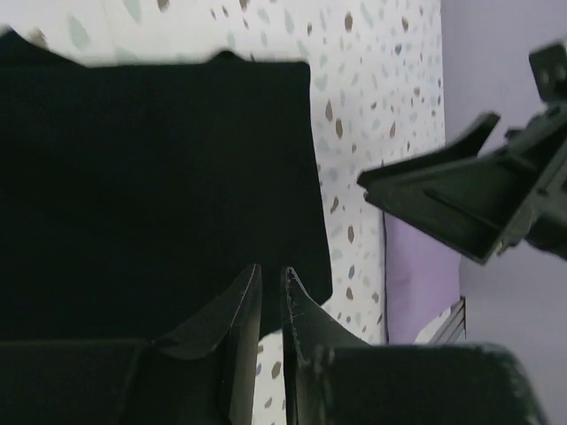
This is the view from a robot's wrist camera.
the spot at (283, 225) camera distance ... 28.6 cm
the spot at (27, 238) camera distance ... 16.7 cm
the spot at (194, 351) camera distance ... 6.4 cm
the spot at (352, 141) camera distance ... 38.5 cm
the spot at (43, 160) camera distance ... 16.8 cm
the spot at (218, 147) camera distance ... 24.0 cm
